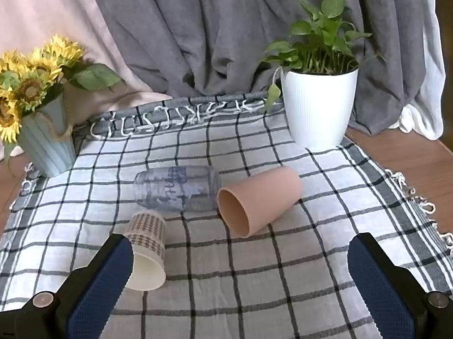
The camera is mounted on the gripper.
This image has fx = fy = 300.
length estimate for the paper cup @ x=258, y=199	12.4 cm
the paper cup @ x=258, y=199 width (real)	6.6 cm
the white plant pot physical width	12.0 cm
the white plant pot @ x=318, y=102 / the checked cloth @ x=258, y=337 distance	36.8 cm
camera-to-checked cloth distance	28.5 cm
